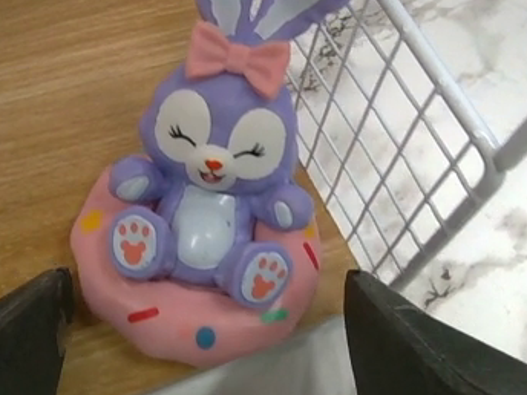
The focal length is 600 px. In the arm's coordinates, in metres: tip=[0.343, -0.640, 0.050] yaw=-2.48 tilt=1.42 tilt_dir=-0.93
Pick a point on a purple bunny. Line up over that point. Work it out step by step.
Purple bunny: pixel (219, 123)
Where the gripper would land: (206, 286)
Error right in the picture ≈ -0.001 m
Error up in the picture ≈ 0.020 m
Picture right, in the arm's axes = (cos(yaw), sin(yaw)) = (cos(-2.48), sin(-2.48)) = (-0.789, -0.614)
Picture up, in the arm's axes = (-sin(yaw), cos(yaw)) = (0.614, -0.789)
Move = error right × picture right + error up × picture up = -0.001 × (-0.789, -0.614) + 0.020 × (0.614, -0.789) = (0.013, -0.015) m
New position = tip + move = (0.343, -0.640) + (0.013, -0.015) = (0.356, -0.655) m
Distance to move = √(0.013² + (-0.015)²) = 0.01985 m
Lined up before moving (within 0.02 m)? 0.01985 < 0.02, so yes
